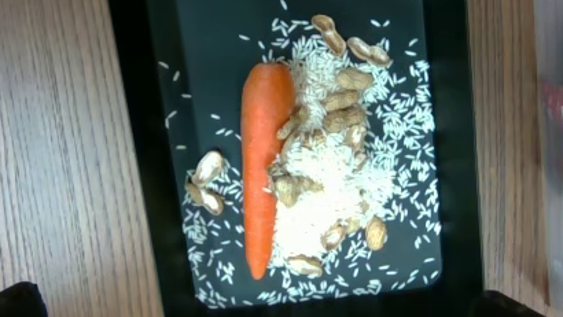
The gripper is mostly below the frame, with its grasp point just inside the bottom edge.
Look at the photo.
The planar move that aligns the end effector with the black tray at (414,313) is 0.104 m right and 0.155 m down.
The separation between the fingertips and the carrot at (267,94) measures 0.173 m.
The along-axis distance from the fingertips to the black tray at (414,313) works out to 0.147 m.
